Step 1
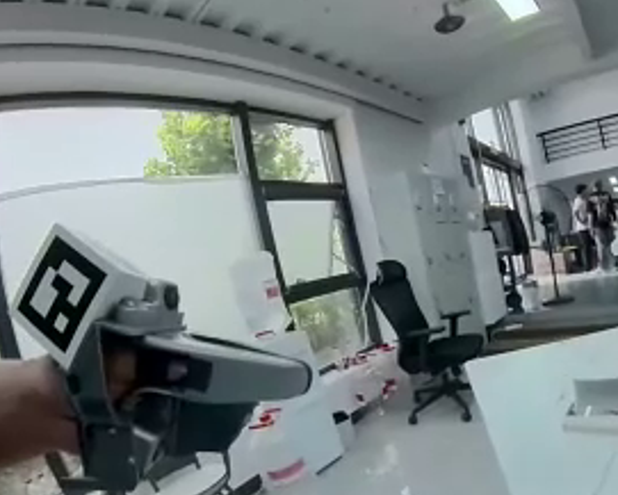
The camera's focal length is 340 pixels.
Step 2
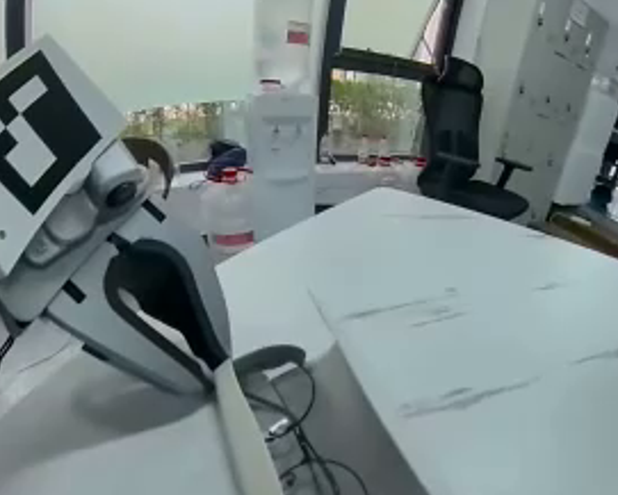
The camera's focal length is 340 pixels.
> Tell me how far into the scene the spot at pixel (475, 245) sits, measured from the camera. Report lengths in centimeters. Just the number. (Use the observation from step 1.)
332
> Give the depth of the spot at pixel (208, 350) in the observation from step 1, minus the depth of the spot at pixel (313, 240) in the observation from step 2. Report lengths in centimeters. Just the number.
-22
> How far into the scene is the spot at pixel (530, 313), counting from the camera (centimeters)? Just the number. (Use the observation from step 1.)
325
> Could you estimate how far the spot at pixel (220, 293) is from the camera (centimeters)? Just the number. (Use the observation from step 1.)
254
